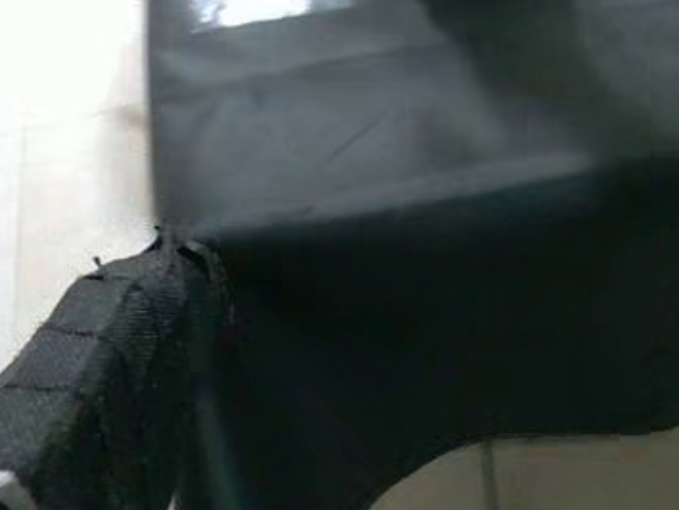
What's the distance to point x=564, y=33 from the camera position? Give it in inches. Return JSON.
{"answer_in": 8.4}
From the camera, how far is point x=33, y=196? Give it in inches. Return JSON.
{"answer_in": 47.5}
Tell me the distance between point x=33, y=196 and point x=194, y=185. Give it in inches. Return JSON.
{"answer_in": 43.5}
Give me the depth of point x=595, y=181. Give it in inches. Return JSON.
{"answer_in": 7.1}
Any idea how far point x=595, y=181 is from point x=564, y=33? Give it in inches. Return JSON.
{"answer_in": 2.2}
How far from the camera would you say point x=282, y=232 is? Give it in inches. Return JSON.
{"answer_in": 7.1}
